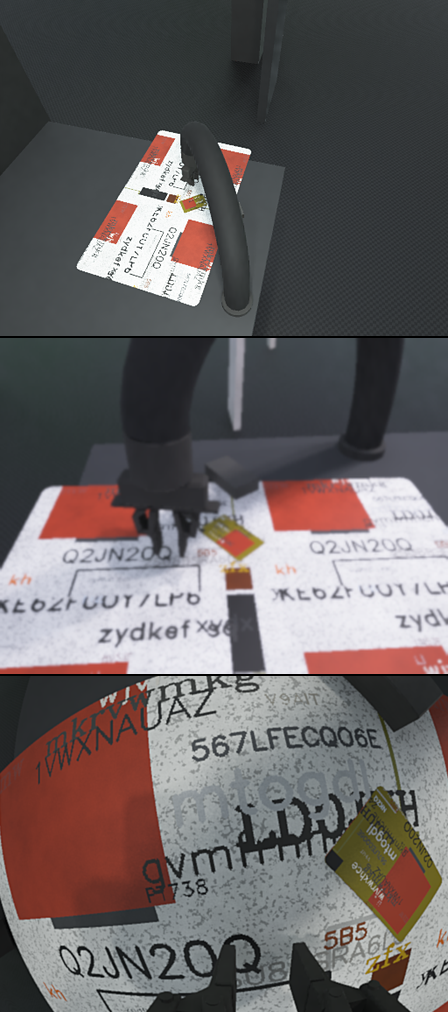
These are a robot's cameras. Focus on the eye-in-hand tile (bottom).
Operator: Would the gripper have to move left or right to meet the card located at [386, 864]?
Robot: right
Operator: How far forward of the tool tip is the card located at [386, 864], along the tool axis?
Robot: 7 millimeters
